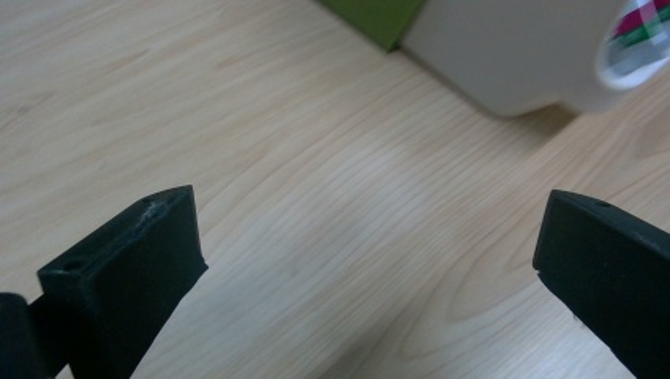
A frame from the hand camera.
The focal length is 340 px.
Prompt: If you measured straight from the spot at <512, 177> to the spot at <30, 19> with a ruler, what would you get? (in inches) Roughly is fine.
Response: 16

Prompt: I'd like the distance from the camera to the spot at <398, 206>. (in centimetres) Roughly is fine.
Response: 18

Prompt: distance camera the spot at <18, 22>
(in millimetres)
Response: 290

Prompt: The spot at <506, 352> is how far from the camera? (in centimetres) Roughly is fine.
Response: 14

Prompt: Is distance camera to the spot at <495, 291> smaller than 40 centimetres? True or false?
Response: true

